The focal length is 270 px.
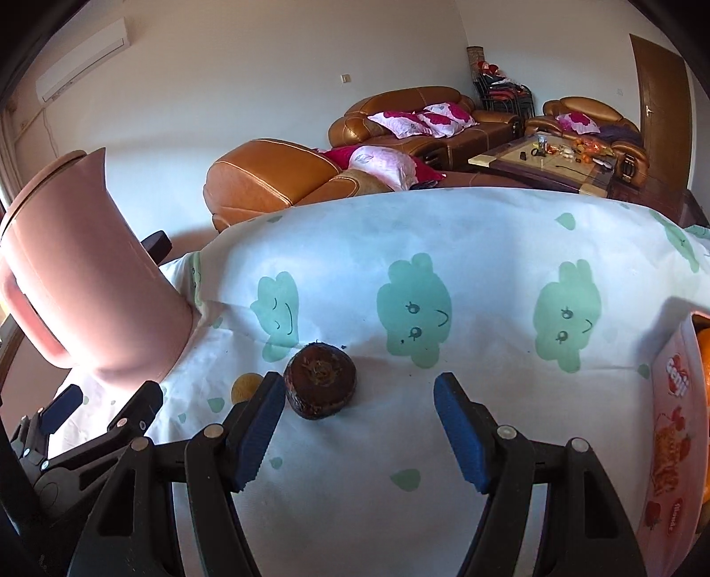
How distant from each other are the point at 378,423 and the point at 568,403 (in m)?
0.105

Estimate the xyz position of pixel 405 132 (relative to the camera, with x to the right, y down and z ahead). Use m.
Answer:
(0.368, -1.328, 1.771)

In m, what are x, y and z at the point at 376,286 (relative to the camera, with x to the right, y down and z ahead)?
(0.011, -0.011, 0.158)

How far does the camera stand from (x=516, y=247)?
4.96 inches

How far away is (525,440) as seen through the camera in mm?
65

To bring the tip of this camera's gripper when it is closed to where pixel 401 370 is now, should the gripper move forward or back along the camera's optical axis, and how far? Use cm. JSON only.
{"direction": "forward", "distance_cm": 2.1}

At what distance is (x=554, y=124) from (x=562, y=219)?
132.98 inches

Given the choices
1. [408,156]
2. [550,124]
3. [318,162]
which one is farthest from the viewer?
[550,124]

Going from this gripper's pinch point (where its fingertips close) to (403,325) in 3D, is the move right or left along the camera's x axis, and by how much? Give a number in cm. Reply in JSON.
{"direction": "right", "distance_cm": 2.6}

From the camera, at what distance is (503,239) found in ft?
0.424

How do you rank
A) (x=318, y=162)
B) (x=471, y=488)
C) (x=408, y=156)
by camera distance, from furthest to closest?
(x=408, y=156) → (x=318, y=162) → (x=471, y=488)

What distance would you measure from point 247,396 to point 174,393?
3.74 inches

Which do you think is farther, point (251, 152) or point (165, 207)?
point (165, 207)

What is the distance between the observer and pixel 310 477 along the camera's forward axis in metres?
0.117

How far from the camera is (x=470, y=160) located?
4.185 ft

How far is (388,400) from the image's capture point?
140 millimetres

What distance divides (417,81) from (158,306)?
11.304 ft

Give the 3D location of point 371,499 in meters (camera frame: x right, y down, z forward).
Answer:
(0.006, 0.090, 0.103)

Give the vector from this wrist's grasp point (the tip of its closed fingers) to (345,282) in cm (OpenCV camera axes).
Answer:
(-0.9, -5.0, 3.6)

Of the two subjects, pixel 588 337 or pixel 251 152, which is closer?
pixel 588 337

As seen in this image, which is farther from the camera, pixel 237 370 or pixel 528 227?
pixel 237 370

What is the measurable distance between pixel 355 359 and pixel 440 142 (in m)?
2.113

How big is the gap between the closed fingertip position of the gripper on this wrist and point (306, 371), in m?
0.028

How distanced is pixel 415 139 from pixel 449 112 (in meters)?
0.943

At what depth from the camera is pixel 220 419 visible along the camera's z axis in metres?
0.150

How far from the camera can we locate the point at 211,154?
5.304 ft

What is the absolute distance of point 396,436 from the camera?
12.4 centimetres
